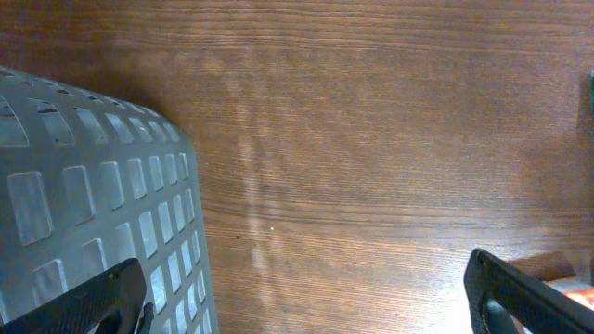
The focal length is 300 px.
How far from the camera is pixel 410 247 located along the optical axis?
0.287m

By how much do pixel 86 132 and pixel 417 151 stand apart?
0.249 meters

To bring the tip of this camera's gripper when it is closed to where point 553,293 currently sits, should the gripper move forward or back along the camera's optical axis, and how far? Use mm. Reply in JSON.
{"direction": "back", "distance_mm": 28}

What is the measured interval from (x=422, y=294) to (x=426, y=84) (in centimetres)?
19.9

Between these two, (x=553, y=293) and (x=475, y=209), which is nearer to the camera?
(x=553, y=293)

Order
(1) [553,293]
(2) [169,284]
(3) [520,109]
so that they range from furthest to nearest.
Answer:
(3) [520,109], (2) [169,284], (1) [553,293]

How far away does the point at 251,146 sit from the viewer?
295mm

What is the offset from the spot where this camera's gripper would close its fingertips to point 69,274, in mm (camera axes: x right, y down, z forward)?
(-94, 10, 28)

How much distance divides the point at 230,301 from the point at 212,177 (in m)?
0.134

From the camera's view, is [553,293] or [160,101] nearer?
[553,293]

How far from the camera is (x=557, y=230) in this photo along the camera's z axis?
26.7cm

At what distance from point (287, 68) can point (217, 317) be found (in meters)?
0.270

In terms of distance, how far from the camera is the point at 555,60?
250 mm

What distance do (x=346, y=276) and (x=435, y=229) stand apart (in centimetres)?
9.7

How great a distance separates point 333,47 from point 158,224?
20.7cm

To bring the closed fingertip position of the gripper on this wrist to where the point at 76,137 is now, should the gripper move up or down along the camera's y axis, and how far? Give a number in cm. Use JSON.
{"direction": "up", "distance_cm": 4.8}

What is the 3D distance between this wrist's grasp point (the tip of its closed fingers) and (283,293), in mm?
237

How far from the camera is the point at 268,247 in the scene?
1.005ft

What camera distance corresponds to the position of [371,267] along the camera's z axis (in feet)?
0.967

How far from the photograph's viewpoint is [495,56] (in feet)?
0.841

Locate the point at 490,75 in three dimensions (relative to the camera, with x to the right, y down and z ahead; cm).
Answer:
(16.7, -8.0, 25.9)

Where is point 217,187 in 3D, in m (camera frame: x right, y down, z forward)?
(-0.081, 0.020, 0.305)

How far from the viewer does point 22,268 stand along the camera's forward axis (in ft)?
0.344

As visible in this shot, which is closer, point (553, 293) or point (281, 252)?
point (553, 293)

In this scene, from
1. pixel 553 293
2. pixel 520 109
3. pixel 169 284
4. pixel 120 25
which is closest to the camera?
pixel 553 293

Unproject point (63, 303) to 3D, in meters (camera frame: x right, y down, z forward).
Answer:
(-0.053, 0.031, 0.067)

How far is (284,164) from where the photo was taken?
0.293 m
